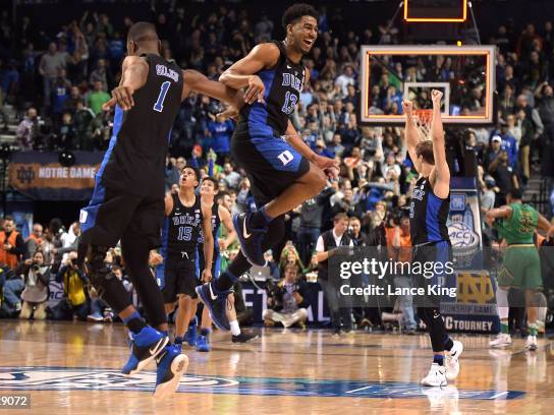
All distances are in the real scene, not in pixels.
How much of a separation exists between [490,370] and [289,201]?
4726 mm

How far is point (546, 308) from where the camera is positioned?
616 inches

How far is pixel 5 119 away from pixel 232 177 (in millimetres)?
8353

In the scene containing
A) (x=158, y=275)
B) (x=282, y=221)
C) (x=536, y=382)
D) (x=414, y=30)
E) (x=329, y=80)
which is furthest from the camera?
(x=329, y=80)

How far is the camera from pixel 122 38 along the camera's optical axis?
26.9 meters

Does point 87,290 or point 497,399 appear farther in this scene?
point 87,290

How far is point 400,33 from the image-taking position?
1667cm

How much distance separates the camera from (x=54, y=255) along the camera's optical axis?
18.6 metres

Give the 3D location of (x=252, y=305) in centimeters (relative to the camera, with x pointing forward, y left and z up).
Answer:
(1767, 43, -170)

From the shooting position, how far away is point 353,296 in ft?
55.0

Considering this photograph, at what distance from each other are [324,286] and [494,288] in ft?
8.88

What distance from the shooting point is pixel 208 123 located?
71.4ft

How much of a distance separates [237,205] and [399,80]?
13.8ft

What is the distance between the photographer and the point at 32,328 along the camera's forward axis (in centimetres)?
1620

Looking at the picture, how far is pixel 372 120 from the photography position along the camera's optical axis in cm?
1539

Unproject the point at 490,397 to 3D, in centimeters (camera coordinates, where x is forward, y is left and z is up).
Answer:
(892, -186, -165)

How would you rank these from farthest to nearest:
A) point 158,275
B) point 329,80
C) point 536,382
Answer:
point 329,80 → point 158,275 → point 536,382

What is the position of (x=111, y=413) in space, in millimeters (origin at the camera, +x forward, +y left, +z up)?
(7443, 1204, -1501)

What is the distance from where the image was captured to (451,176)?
53.2 feet

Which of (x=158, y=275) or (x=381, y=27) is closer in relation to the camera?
(x=158, y=275)

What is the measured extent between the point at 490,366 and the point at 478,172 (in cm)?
608

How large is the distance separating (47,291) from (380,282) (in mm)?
6058

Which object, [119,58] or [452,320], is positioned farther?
[119,58]
